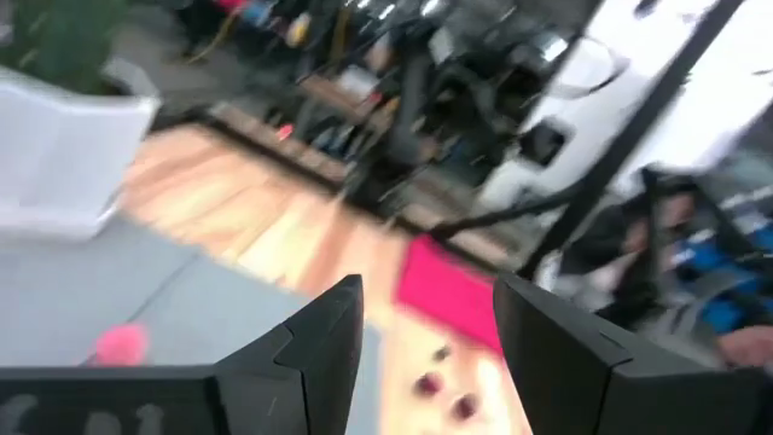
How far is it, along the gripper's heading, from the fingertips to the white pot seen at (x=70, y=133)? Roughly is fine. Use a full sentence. Measured along the approach axis, the fingertips are short of the white pot seen at (x=70, y=133) by 21 cm.
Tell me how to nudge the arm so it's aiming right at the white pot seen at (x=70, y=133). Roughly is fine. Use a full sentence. To line the gripper up with the white pot seen at (x=70, y=133), it should move 26 cm left and 2 cm up.
